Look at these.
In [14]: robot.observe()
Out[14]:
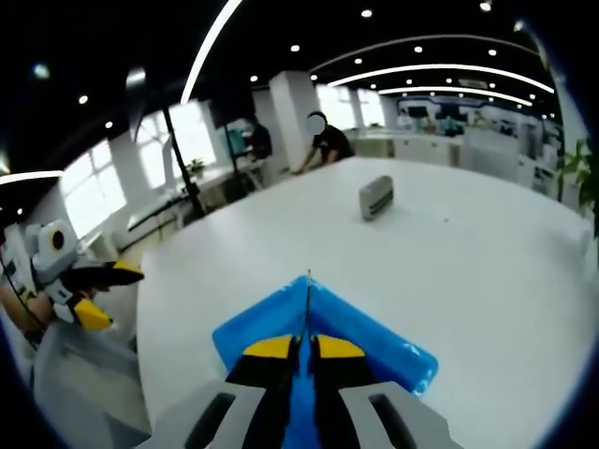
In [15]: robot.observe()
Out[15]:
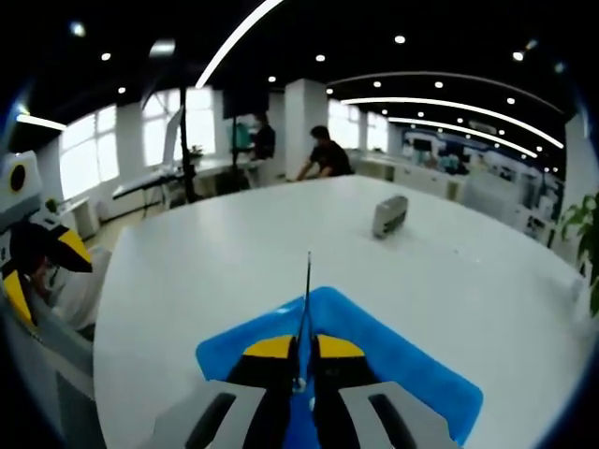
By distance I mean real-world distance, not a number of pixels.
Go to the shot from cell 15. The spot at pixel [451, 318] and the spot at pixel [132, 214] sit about four hundred twenty-one centimetres from each other.
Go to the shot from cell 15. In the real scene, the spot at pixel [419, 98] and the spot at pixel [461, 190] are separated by two hundred sixty-five centimetres, point to point.
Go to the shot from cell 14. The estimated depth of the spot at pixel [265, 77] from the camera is three hundred twelve centimetres.
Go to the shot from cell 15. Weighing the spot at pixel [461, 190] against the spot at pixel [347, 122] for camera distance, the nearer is the spot at pixel [461, 190].
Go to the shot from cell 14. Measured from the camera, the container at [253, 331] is nineteen centimetres away.
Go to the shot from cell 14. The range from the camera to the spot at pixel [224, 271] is thirty-five centimetres.
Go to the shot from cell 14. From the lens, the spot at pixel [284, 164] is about four hundred twenty-five centimetres away.
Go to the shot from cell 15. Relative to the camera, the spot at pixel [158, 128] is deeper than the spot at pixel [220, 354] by two hundred thirty-five centimetres.
